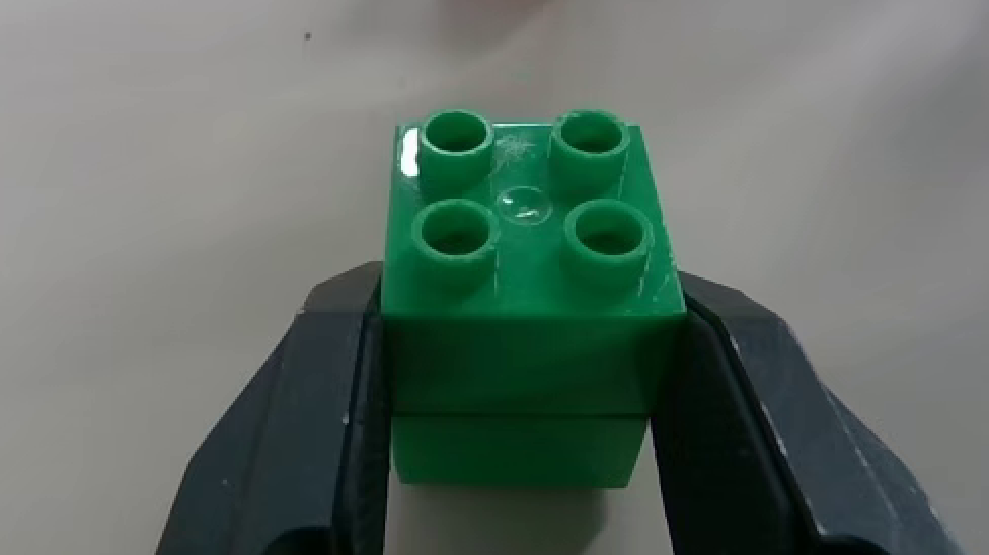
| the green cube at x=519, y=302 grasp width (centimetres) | 3 |
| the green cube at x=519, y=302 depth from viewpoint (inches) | 3 |
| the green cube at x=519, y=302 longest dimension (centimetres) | 5 |
